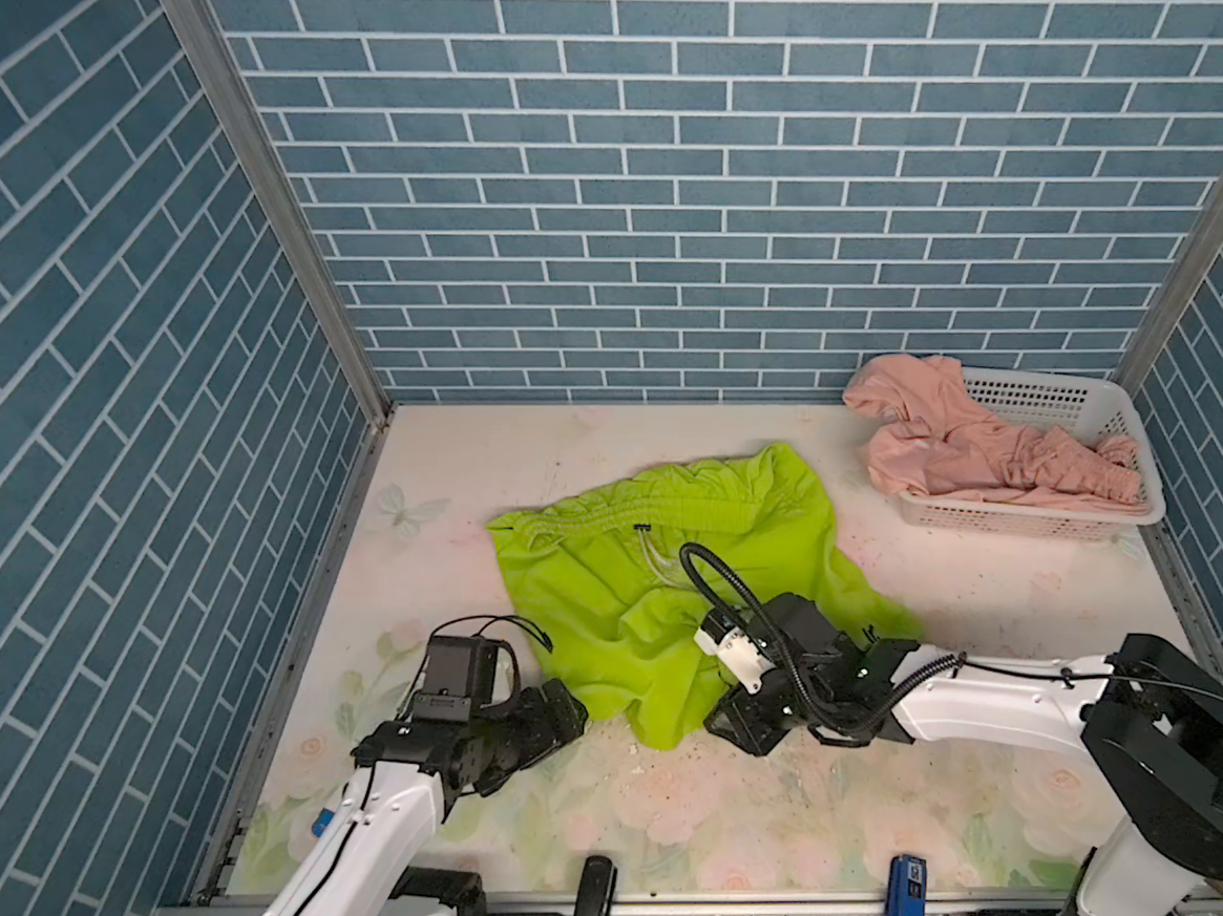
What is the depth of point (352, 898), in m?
0.483
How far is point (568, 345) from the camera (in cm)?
121.2
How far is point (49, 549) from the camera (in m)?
0.656
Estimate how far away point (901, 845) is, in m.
0.821
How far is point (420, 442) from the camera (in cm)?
121.4
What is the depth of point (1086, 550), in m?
1.073
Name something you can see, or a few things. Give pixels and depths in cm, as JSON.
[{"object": "white plastic laundry basket", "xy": [1097, 407], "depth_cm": 114.9}, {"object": "pink shorts", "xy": [922, 433], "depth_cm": 110.2}]
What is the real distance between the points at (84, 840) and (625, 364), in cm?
85.3
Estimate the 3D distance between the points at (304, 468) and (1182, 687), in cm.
105.9
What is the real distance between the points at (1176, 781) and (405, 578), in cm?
92.3
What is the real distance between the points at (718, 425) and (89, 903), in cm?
91.5
